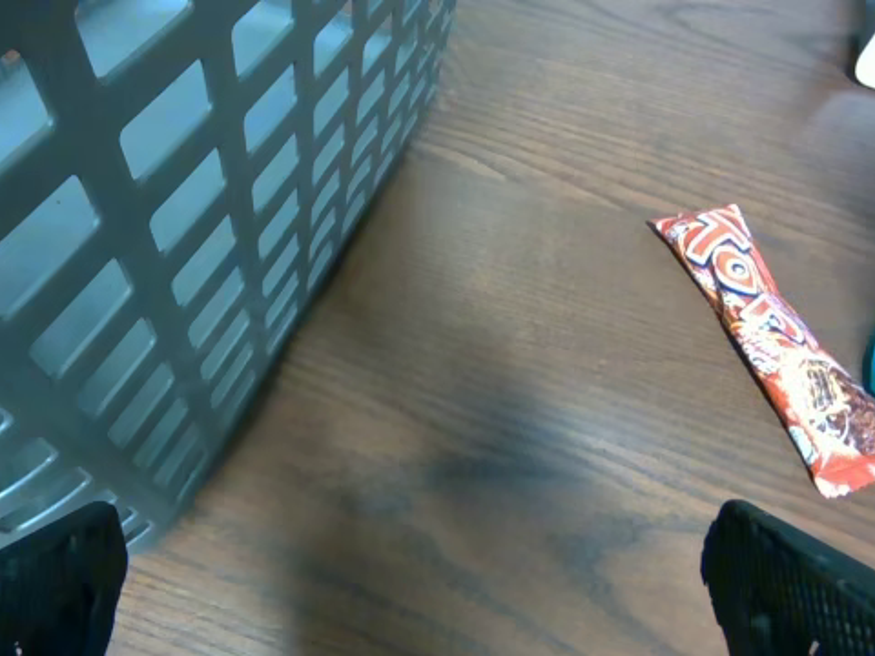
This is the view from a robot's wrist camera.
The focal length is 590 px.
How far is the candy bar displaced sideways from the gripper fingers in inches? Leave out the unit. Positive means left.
-7
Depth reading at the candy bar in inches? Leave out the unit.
12
